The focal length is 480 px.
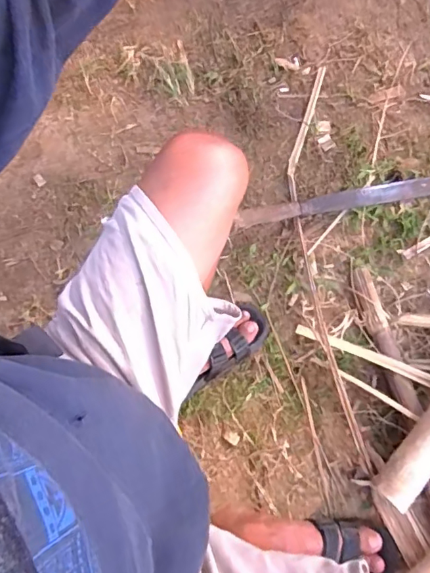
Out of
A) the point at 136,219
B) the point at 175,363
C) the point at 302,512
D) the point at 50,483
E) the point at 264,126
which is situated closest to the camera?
the point at 50,483

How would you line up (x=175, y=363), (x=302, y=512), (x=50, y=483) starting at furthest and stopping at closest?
(x=302, y=512) → (x=175, y=363) → (x=50, y=483)

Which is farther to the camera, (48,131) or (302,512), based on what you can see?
(48,131)

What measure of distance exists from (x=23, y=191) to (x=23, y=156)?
0.09m

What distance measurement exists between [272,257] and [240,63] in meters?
0.49

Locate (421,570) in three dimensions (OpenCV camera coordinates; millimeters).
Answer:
(286, 384, 677)

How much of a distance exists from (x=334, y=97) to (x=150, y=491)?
88.4 centimetres

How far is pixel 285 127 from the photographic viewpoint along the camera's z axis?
3.235 ft

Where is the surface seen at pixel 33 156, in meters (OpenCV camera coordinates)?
(-0.388, -0.290, 1.068)

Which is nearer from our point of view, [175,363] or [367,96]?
[175,363]

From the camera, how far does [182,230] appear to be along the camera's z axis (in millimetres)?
508

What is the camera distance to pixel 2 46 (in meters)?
0.28

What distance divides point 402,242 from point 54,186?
28.45 inches

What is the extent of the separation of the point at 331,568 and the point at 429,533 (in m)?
0.29

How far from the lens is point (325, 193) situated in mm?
942

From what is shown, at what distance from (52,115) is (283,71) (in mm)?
527

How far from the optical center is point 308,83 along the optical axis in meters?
1.02

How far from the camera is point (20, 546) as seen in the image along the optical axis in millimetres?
197

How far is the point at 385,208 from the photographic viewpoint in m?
0.91

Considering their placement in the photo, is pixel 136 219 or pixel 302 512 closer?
pixel 136 219

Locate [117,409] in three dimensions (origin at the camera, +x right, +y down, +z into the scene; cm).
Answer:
(-7.7, 9.7, 42.0)

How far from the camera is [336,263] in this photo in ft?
2.98

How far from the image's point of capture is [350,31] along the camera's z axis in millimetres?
1054
